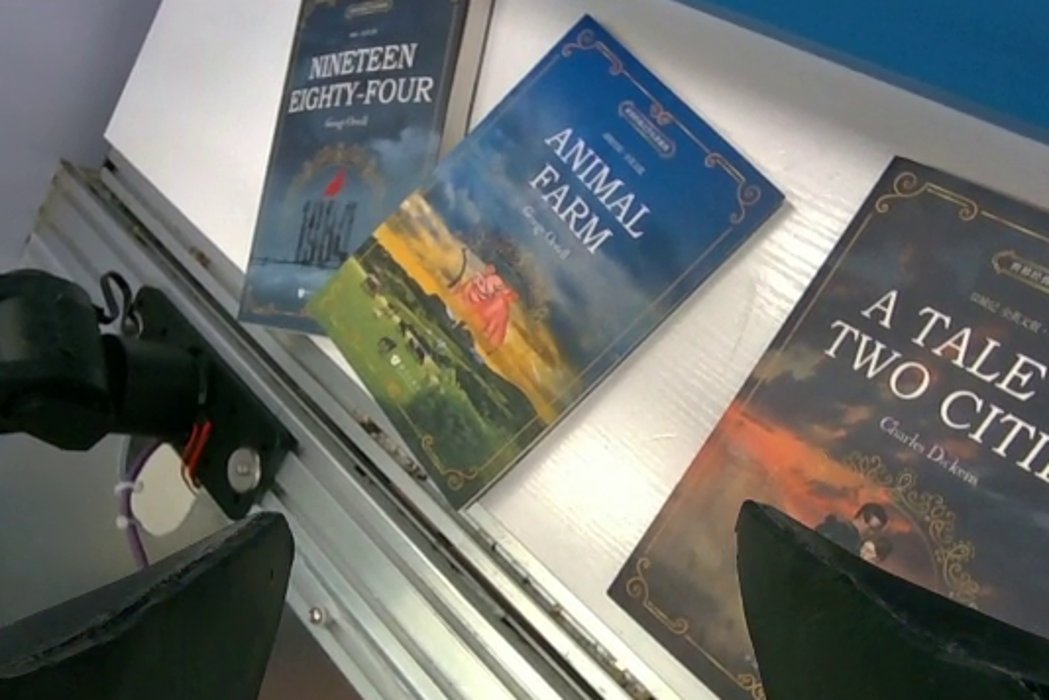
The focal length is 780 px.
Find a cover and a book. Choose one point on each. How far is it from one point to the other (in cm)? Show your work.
Cover: pixel (951, 408), depth ≈ 26.8 cm
Book: pixel (594, 201), depth ≈ 36.0 cm
Gap across the image ≈ 15.3 cm
Depth gap = 36.0 - 26.8 = 9.2 cm
Total distance = √(gap across the image² + depth gap²) = √(15.3² + 9.2²) = 17.9 cm
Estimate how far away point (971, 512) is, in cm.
26.1
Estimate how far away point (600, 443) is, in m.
0.36
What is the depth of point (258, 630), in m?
0.13
